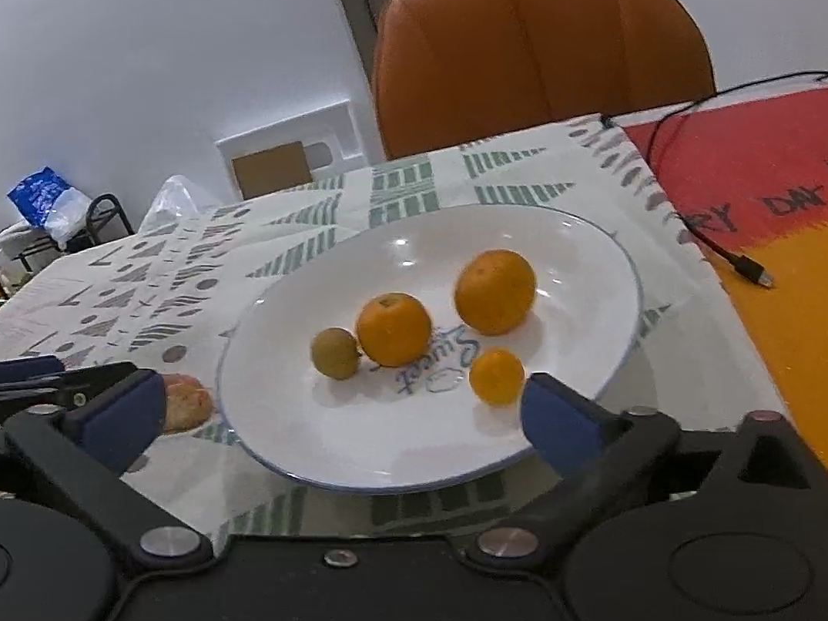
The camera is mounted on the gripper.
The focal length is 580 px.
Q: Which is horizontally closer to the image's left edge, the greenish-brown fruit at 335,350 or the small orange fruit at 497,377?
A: the greenish-brown fruit
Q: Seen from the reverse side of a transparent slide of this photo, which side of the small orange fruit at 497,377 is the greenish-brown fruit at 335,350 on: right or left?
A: right
